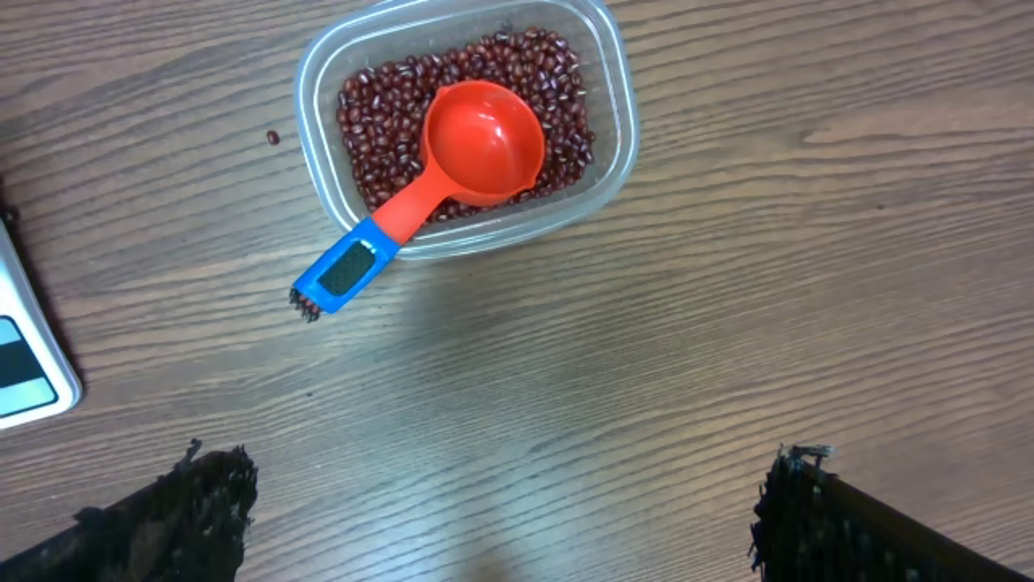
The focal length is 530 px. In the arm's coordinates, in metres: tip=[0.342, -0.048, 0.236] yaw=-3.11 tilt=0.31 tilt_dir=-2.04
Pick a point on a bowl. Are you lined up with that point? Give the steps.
Bowl: at (396, 29)
Going straight down, the gripper lands at: (455, 282)
Gap right in the picture ~ -0.030 m
Gap up in the picture ~ 0.130 m
Picture right, in the arm's axes = (cos(yaw), sin(yaw)) = (cos(-3.11), sin(-3.11)) = (-1.000, -0.032)
Picture up, in the arm's axes = (-sin(yaw), cos(yaw)) = (0.032, -1.000)
Move = gap right * picture right + gap up * picture up = -0.030 * (-1.000, -0.032) + 0.130 * (0.032, -1.000) = (0.034, -0.129) m
New position = tip + move = (0.342, -0.048) + (0.034, -0.129) = (0.376, -0.177) m
Distance to move = sqrt(0.034**2 + (-0.129)**2) = 0.133 m
Lined up (within 0.02 m)? 0.133 >= 0.02, so no
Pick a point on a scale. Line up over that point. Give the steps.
Scale: at (41, 390)
Going straight down, the gripper lands at: (455, 282)
Gap right in the picture ~ -0.237 m
Gap up in the picture ~ -0.057 m
Picture right, in the arm's axes = (cos(yaw), sin(yaw)) = (cos(-3.11), sin(-3.11)) = (-1.000, -0.032)
Picture up, in the arm's axes = (-sin(yaw), cos(yaw)) = (0.032, -1.000)
Move = gap right * picture right + gap up * picture up = -0.237 * (-1.000, -0.032) + (-0.057) * (0.032, -1.000) = (0.235, 0.065) m
New position = tip + move = (0.342, -0.048) + (0.235, 0.065) = (0.577, 0.017) m
Distance to move = sqrt(0.235**2 + 0.065**2) = 0.244 m
Already lined up (within 0.02 m)? 0.244 >= 0.02, so no
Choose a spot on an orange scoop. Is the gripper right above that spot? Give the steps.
Orange scoop: at (482, 146)
Going straight down, the gripper lands at: (455, 282)
Gap right in the picture ~ 0.012 m
Gap up in the picture ~ 0.080 m
Picture right, in the arm's axes = (cos(yaw), sin(yaw)) = (cos(-3.11), sin(-3.11)) = (-1.000, -0.032)
Picture up, in the arm's axes = (-sin(yaw), cos(yaw)) = (0.032, -1.000)
Move = gap right * picture right + gap up * picture up = 0.012 * (-1.000, -0.032) + 0.080 * (0.032, -1.000) = (-0.009, -0.080) m
New position = tip + move = (0.342, -0.048) + (-0.009, -0.080) = (0.333, -0.128) m
Distance to move = sqrt((-0.009)**2 + (-0.080)**2) = 0.081 m
Lined up (within 0.02 m)? 0.081 >= 0.02, so no
